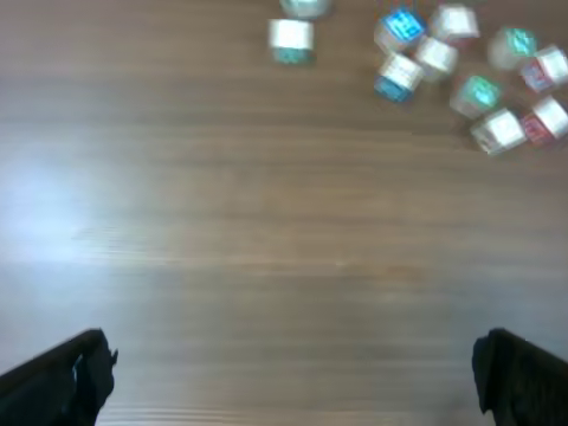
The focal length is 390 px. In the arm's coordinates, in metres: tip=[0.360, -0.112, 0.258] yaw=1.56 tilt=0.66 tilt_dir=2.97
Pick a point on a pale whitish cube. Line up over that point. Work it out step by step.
Pale whitish cube: at (291, 33)
Going straight down, the gripper lands at: (263, 306)
Gap right in the picture ≈ 0.020 m
Gap up in the picture ≈ 0.267 m
Picture right, in the arm's axes = (cos(yaw), sin(yaw)) = (cos(1.56), sin(1.56)) = (0.011, 1.000)
Picture up, in the arm's axes = (-sin(yaw), cos(yaw)) = (-1.000, 0.011)
Move = gap right * picture right + gap up * picture up = 0.020 * (0.011, 1.000) + 0.267 * (-1.000, 0.011) = (-0.267, 0.023) m
Target = tip + move = (0.360, -0.112) + (-0.267, 0.023) = (0.093, -0.089) m
Distance to move = sqrt((-0.267)^2 + 0.023^2) = 0.268 m
Lined up before moving (within 0.02 m)? 0.268 >= 0.02, so no
